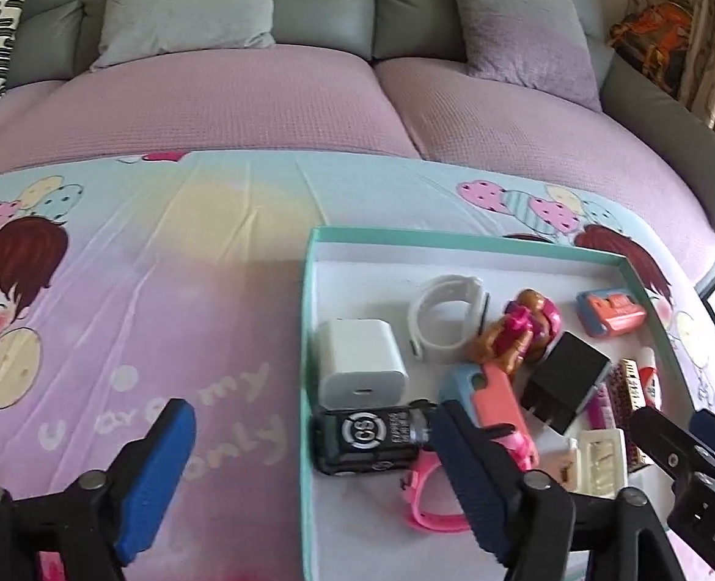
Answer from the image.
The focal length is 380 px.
- Which one is more distant from the lens: the spot at pixel 205,303 or the spot at pixel 45,561?
- the spot at pixel 205,303
- Tell me the distance between the camera and the spot at pixel 293,297. A rough figure will do.
- 24 centimetres
- Say the depth of the spot at pixel 127,413. A rough figure will do.
- 18 centimetres
- Work out how far the spot at pixel 45,561 is from the spot at pixel 484,387. A rough figure will do.
- 26 centimetres
- i need the depth for the spot at pixel 484,387
A rough figure will do.
- 19 centimetres
- depth of the spot at pixel 530,79
A rough figure will do.
- 69 centimetres
- How far does the spot at pixel 454,43 lie from the point of view of this shot? A rough figure will do.
- 74 centimetres
